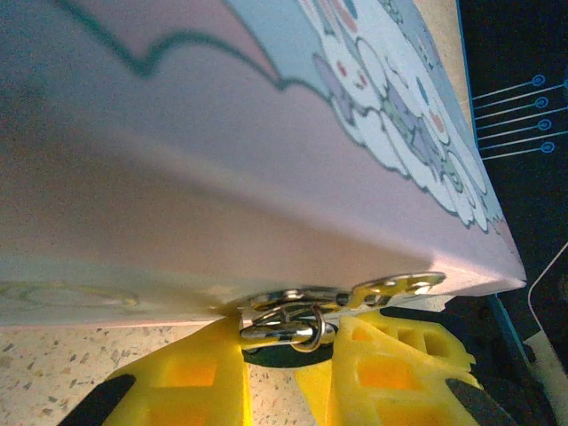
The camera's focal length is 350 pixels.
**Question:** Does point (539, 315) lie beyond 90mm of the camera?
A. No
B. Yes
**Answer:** B

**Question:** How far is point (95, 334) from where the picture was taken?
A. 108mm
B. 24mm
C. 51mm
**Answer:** A

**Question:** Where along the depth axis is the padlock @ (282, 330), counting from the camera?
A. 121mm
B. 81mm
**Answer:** B

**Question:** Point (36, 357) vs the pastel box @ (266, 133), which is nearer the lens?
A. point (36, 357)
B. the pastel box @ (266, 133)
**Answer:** B

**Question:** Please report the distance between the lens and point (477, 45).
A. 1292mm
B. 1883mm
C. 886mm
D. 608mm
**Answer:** D

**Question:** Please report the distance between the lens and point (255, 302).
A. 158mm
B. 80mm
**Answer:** B

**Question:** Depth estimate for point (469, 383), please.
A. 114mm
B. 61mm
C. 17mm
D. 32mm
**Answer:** B

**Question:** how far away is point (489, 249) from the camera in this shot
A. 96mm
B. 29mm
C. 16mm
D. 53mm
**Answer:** A

